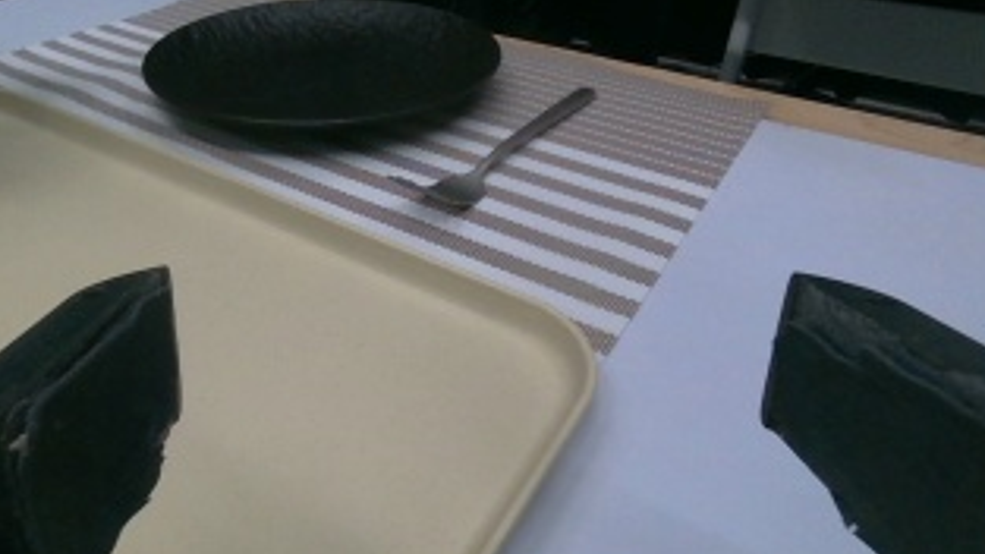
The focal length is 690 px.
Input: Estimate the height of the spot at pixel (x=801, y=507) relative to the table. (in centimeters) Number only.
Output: 0.0
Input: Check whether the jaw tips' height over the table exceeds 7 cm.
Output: yep
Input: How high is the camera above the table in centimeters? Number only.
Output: 16.4
